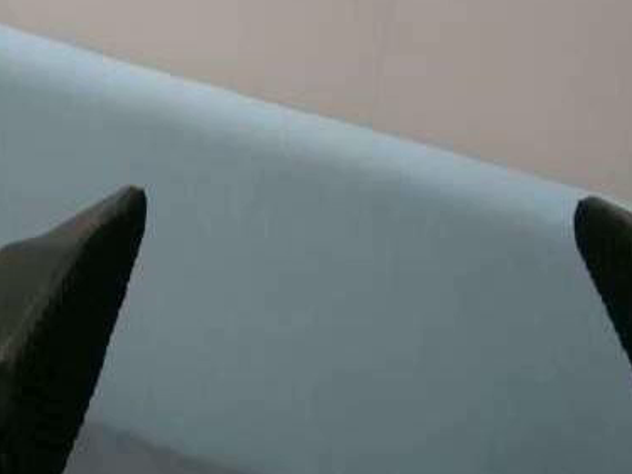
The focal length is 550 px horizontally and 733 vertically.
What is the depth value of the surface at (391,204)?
I'd say 410 mm.
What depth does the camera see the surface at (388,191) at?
The depth is 410 mm.
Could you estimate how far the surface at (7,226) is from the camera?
Somewhere near 429 mm.
